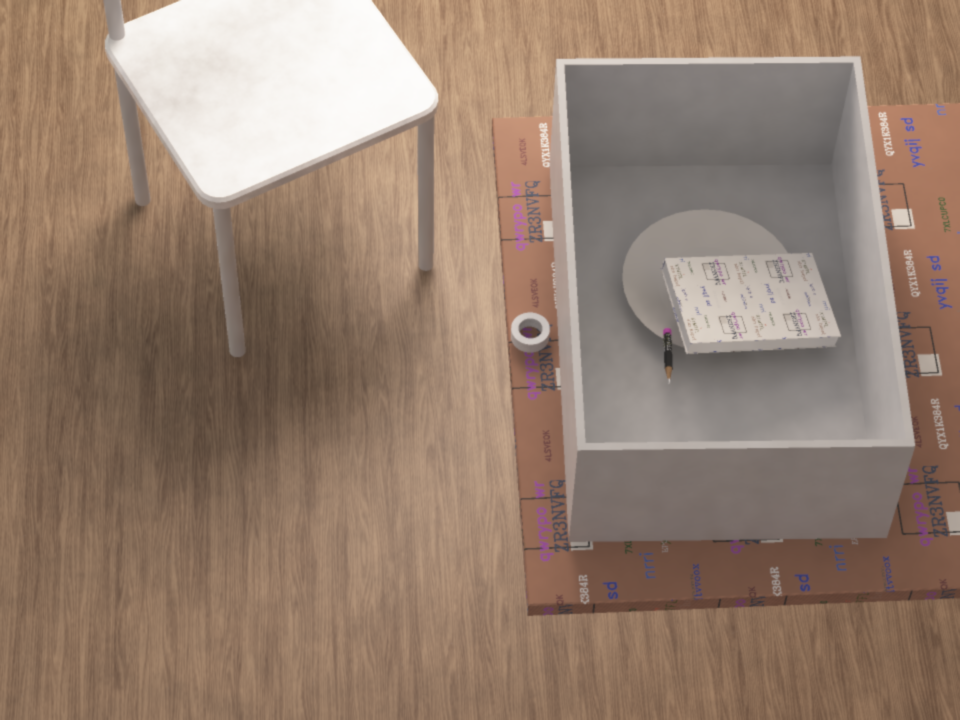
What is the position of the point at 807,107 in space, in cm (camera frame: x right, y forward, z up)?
(43.9, 337.6, 33.9)

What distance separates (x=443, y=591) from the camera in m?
4.169

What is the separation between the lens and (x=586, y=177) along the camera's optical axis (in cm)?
346.1

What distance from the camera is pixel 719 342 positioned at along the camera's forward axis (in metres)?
3.226

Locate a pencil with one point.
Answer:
[668,352]

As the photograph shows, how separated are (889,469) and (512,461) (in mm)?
1363

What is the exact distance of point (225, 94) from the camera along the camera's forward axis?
4153 millimetres

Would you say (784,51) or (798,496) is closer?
(798,496)

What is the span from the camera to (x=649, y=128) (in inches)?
134.05

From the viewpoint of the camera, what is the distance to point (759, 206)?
3439mm

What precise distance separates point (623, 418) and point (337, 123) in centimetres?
107.7

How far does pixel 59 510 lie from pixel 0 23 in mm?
1097

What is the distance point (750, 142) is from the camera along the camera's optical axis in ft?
11.272

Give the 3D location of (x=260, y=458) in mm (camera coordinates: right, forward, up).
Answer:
(-375, 4304, -169)

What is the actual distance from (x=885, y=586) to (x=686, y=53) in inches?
75.25

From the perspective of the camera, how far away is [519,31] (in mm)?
4843

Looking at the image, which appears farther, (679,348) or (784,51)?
(784,51)

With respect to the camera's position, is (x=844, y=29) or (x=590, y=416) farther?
(x=844, y=29)
